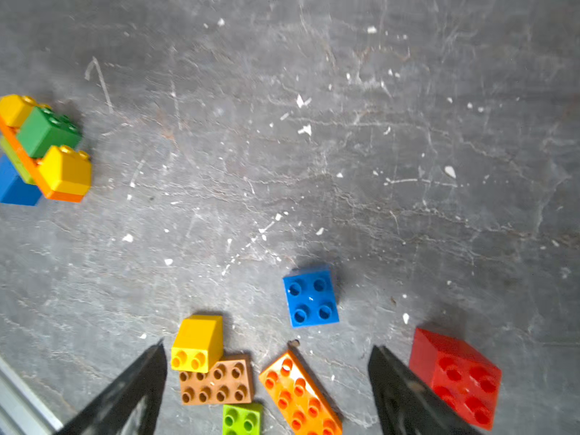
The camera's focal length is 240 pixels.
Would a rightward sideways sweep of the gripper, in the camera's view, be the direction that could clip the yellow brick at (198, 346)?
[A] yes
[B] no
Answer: B
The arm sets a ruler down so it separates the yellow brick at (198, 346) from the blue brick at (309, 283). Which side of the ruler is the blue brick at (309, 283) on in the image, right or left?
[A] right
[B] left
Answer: A
